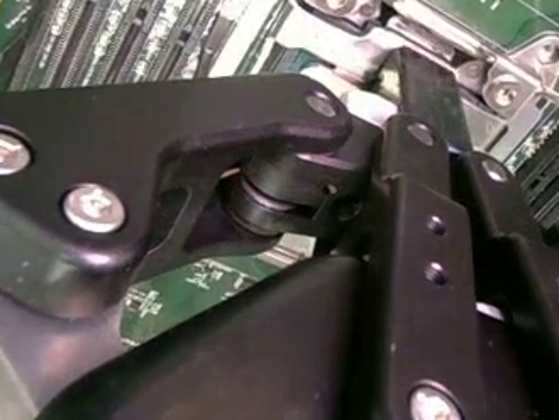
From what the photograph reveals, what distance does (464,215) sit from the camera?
102 mm

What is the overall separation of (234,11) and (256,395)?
10.2 cm

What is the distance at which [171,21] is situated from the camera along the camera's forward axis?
152 millimetres

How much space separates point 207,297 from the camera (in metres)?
0.210

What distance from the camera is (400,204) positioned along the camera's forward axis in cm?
9.6

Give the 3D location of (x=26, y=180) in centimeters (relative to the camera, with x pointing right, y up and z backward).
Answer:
(-2.7, 0.3, -7.5)

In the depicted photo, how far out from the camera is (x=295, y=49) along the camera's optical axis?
152 millimetres

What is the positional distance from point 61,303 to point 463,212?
59mm

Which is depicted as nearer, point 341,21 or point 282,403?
point 282,403

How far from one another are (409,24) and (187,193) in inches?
2.84

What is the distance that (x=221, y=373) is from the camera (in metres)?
0.070

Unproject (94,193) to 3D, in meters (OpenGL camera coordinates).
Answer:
(-0.020, 0.002, -0.078)

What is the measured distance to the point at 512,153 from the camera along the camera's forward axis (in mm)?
169

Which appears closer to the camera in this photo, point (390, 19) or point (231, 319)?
point (231, 319)

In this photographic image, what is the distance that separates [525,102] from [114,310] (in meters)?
0.114

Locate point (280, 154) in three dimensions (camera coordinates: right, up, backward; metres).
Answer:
(0.000, 0.009, -0.110)

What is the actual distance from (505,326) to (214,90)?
0.057 meters

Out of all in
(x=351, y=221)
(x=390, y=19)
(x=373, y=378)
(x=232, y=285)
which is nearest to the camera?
(x=373, y=378)

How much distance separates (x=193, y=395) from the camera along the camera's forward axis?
67 mm

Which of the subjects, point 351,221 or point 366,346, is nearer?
point 366,346

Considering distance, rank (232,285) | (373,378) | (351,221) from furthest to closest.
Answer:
(232,285)
(351,221)
(373,378)

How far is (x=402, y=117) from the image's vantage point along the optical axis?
12.7 cm
